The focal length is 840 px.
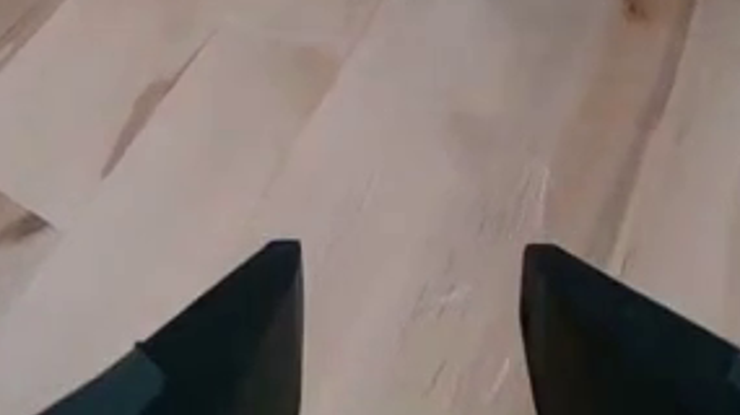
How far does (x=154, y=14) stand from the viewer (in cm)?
27.5

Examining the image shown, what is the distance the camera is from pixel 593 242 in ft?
1.076

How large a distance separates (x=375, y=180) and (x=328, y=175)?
0.018m

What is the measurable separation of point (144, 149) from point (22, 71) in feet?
0.142

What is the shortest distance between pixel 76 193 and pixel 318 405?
96mm

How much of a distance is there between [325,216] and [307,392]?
57mm

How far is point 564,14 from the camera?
0.363 meters

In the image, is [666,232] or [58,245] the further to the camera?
[666,232]

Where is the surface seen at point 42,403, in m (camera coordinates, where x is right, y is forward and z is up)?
(-0.087, 0.226, -0.052)

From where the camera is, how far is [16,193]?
239 mm

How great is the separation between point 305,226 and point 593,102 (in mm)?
146

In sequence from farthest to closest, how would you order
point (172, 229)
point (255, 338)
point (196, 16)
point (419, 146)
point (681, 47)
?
point (681, 47) → point (419, 146) → point (196, 16) → point (172, 229) → point (255, 338)

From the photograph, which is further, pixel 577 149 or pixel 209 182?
pixel 577 149

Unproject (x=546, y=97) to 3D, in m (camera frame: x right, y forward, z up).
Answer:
(0.071, 0.342, 0.045)

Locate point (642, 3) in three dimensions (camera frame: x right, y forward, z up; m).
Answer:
(0.125, 0.387, 0.094)

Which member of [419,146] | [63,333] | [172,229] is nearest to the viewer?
[63,333]

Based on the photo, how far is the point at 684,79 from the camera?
0.383m

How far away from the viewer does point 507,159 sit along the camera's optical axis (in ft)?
1.060

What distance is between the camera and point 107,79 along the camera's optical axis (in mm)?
261

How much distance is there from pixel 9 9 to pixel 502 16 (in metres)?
0.191

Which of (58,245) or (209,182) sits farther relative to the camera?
(209,182)

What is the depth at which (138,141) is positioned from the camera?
0.260 meters

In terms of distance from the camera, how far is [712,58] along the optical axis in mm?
396
